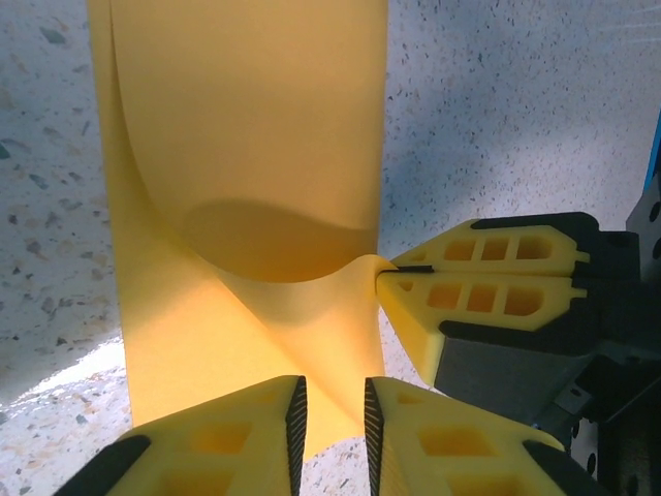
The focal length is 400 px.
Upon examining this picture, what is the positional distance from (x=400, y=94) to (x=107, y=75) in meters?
0.105

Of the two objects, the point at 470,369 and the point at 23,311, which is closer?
the point at 23,311

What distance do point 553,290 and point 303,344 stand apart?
84 mm

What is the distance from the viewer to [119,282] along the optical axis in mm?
103

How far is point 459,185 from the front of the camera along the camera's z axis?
0.200 metres

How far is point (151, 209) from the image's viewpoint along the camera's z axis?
0.343 ft

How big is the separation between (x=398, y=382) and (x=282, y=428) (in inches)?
1.12

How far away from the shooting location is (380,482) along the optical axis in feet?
0.225

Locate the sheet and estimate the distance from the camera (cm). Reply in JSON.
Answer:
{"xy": [248, 134], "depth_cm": 11.8}

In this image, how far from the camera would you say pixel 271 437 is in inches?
2.48

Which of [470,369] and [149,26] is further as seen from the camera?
[470,369]

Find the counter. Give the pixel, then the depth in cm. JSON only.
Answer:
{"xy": [496, 103], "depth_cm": 20.7}

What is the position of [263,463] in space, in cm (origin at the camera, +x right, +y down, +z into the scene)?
(-0.9, 3.1, 5.7)

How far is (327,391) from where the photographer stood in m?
0.165

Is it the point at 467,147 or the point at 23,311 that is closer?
the point at 23,311

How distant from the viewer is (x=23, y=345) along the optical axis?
0.301ft

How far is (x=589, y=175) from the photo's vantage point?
329 millimetres

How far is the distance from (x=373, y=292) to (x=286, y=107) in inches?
2.93

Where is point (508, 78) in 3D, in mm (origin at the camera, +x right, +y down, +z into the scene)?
(94, -89, 211)
